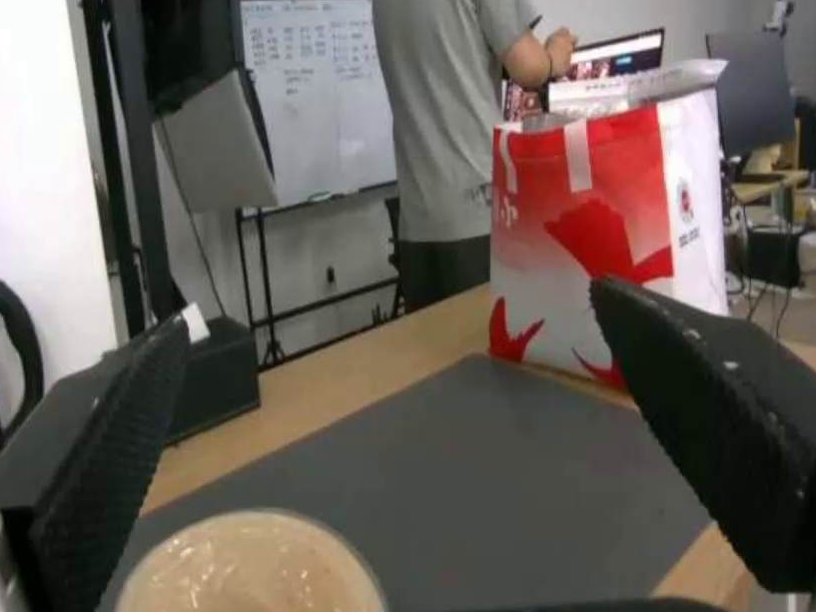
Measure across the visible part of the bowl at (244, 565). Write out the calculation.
True span ≈ 17.2 cm
Endpoints: (137, 565), (363, 565)
Span in pixels = 363 - 137 = 226 px
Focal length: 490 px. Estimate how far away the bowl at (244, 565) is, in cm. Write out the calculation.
Distance from the camera = focal length * true span / span in pixels = 490 * 17.2 / 226 = 37.3 cm
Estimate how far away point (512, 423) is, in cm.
63.1
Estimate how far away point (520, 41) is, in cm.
121.7
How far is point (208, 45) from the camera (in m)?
0.76
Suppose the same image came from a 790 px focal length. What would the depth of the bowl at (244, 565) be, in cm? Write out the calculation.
Distance from the camera = focal length * true span / span in pixels = 790 * 17.2 / 226 = 60.1 cm
